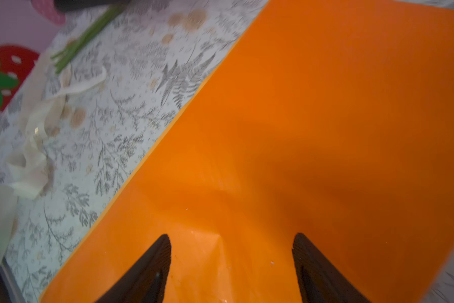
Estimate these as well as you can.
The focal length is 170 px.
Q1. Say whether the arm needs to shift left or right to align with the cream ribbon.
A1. left

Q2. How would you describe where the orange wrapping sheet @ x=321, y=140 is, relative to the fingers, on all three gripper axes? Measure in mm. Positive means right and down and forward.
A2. [+94, -16, +96]

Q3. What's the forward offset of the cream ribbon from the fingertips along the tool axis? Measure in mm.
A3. 237

